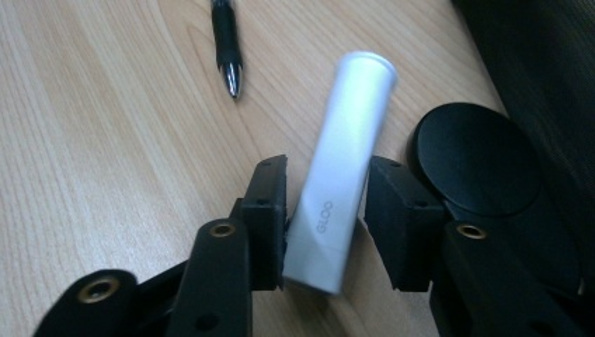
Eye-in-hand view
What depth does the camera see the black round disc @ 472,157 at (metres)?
Measured from the camera, the black round disc @ 472,157 is 0.112 metres away.

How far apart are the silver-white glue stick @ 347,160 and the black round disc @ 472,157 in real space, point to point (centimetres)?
The black round disc @ 472,157 lies at a distance from the silver-white glue stick @ 347,160 of about 5.1 centimetres.

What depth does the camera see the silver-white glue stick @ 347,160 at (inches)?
Looking through the camera, the silver-white glue stick @ 347,160 is about 3.8 inches away.

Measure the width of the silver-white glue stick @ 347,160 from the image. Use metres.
The silver-white glue stick @ 347,160 measures 0.017 metres across.

